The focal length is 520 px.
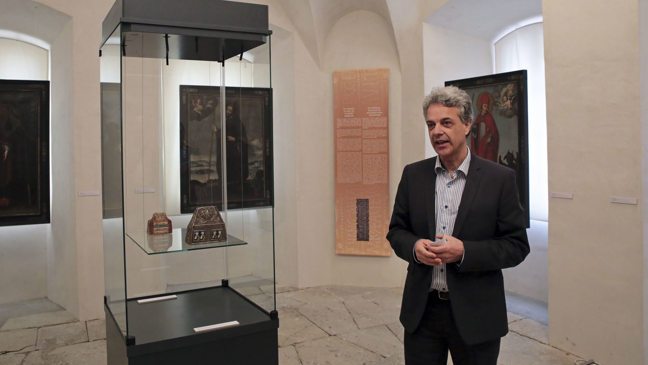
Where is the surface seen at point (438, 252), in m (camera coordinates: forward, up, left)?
(2.27, -0.30, -0.50)

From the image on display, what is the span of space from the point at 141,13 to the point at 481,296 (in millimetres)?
2038

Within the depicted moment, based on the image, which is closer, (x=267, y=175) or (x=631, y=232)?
(x=267, y=175)

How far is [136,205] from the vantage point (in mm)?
2571

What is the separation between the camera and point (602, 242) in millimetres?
4545

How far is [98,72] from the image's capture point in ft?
20.0

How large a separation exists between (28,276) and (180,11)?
19.9 feet

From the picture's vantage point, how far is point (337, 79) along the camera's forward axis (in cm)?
754

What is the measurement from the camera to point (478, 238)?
7.89ft

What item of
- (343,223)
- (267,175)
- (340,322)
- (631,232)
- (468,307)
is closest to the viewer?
(468,307)

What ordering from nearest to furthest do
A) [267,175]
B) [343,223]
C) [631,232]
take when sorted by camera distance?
[267,175]
[631,232]
[343,223]

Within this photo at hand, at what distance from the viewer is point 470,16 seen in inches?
264

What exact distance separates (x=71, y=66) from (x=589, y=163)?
559 centimetres

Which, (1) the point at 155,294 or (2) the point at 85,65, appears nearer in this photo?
(1) the point at 155,294

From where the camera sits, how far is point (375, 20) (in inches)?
294

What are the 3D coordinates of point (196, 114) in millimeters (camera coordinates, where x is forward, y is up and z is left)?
(2843, 370, 696)

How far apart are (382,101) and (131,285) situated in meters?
5.33

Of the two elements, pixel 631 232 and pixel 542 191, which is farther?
pixel 542 191

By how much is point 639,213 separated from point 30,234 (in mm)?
7221

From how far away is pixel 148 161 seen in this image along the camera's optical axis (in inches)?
106

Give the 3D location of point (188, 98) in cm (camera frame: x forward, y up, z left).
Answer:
(284, 46, 74)

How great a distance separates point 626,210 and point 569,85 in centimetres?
122

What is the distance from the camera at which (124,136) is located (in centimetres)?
259
